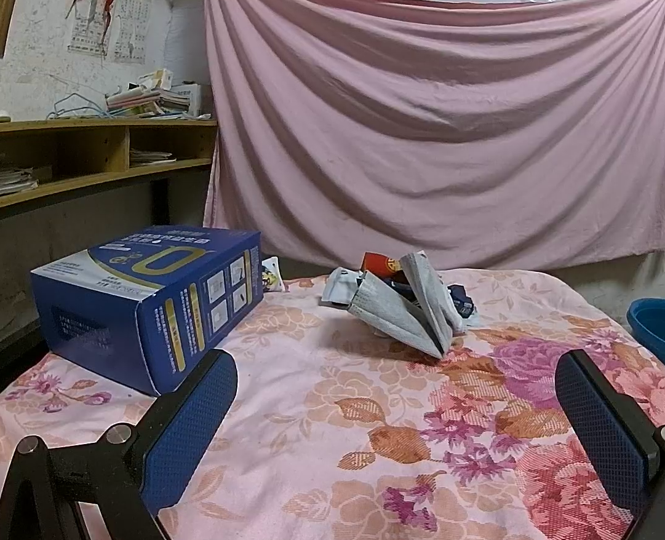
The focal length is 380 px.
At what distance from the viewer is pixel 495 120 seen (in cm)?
108.3

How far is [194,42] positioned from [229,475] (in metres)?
1.54

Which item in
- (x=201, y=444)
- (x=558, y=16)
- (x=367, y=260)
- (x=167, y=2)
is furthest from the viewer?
(x=167, y=2)

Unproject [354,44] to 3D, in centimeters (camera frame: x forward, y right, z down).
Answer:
(109.6, 5.1, -74.5)

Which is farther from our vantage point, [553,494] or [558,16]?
[558,16]

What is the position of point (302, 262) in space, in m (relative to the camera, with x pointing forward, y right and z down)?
(1.429, -0.114, -0.028)

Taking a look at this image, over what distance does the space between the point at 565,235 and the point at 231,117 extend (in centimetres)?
122.4

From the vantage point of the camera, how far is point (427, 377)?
0.26 meters

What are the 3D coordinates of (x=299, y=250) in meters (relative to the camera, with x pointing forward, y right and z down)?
(1.289, -0.114, -0.067)

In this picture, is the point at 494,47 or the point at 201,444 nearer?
the point at 201,444

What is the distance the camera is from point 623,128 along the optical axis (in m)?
0.96

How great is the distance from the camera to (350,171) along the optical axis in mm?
1203

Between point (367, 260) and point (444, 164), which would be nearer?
point (367, 260)

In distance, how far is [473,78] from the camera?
3.501ft

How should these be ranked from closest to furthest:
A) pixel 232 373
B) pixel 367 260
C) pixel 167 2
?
pixel 232 373, pixel 367 260, pixel 167 2

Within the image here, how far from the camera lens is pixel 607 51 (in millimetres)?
900

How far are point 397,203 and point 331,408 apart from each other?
1.04m

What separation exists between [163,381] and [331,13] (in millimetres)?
1247

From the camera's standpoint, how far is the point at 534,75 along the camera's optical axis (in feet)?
3.31

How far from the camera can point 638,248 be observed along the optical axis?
3.475 ft

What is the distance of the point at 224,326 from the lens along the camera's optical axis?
0.32m

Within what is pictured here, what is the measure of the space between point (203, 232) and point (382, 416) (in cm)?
25.1

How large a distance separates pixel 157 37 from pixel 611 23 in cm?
176.1
